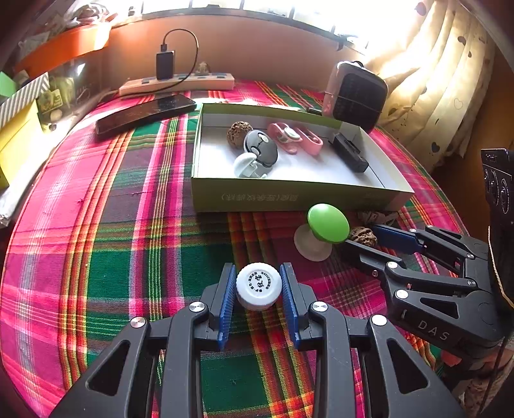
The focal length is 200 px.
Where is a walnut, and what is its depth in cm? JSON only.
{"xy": [363, 235], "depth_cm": 14.1}
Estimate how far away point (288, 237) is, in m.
0.153
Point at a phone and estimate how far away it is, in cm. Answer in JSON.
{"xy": [145, 113], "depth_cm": 22.5}
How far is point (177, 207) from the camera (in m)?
0.152
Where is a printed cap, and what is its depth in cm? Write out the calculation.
Location: (259, 285)
Endpoints: (257, 262), (260, 311)
Span in the image = sqrt((260 - 257)**2 + (311 - 262)**2) = 49 px
Real span ~ 2.8 cm
Distance from the camera = focal length * real span / span in the image = 200 * 2.8 / 49 = 11.4 cm
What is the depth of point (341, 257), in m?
0.144
